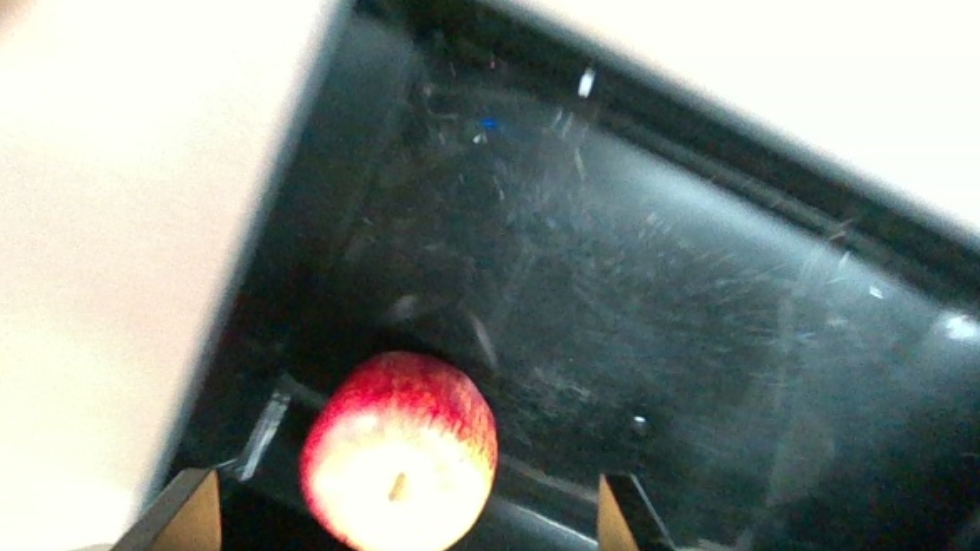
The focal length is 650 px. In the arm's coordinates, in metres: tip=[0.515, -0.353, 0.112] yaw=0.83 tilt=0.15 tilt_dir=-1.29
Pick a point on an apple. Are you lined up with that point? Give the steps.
Apple: pixel (401, 454)
Going straight down, the gripper lands at: (434, 399)
Offset right in the picture ≈ -0.011 m
Offset up in the picture ≈ -0.015 m
Picture right, in the arm's axes = (cos(yaw), sin(yaw)) = (cos(0.83), sin(0.83)) = (0.675, 0.738)
Picture up, in the arm's axes = (-sin(yaw), cos(yaw)) = (-0.738, 0.675)
Move = offset right × picture right + offset up × picture up = -0.011 × (0.675, 0.738) + (-0.015) × (-0.738, 0.675) = (0.004, -0.018) m
Target = tip + move = (0.515, -0.353) + (0.004, -0.018) = (0.519, -0.371) m
Distance to move = √(0.004² + (-0.018)²) = 0.018 m
Lined up (within 0.02 m)? 0.018 < 0.02, so yes
